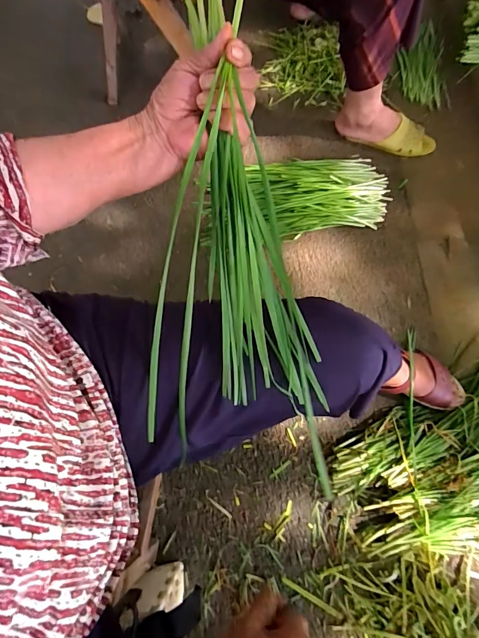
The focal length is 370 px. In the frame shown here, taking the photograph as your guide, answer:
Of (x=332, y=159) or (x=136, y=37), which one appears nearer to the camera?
(x=332, y=159)

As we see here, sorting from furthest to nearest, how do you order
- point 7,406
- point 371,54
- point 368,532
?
point 371,54, point 368,532, point 7,406

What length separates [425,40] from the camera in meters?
1.184

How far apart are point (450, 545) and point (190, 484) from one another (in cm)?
47.5

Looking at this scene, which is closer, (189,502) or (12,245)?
(12,245)

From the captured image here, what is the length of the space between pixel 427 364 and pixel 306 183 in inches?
19.19

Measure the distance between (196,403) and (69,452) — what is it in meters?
0.128

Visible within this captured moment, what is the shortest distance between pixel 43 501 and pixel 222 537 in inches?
20.60

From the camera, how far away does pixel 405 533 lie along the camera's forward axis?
2.202 feet

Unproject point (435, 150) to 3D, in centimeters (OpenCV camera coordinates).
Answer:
(54.1, -47.0, 102.5)

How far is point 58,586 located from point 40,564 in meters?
0.034

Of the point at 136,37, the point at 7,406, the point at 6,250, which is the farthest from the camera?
the point at 136,37

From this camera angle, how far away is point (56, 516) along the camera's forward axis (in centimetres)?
23.4

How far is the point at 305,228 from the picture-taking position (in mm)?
882

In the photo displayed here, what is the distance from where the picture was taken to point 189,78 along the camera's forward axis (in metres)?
0.320

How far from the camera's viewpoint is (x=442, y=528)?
67.4 cm

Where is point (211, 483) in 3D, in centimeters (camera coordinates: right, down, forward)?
(-5.3, 30.0, 69.1)

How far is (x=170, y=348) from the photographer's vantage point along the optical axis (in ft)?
1.237

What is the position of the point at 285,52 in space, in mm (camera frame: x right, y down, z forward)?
(141, -817, 1108)

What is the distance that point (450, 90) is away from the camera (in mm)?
1056

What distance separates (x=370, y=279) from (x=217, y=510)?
58.9 centimetres

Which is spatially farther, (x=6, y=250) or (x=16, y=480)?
(x=6, y=250)

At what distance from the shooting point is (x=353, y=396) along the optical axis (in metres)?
0.386
